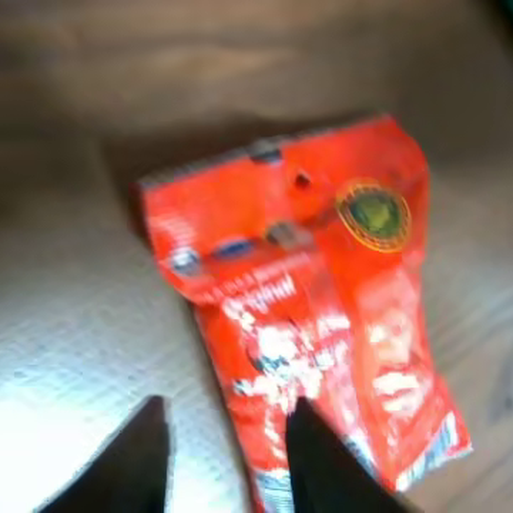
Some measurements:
**How big is the gap between the gripper tips and the packet @ (334, 314)?**
From the end effector fingertips to the packet @ (334, 314) it is 6.6 centimetres.

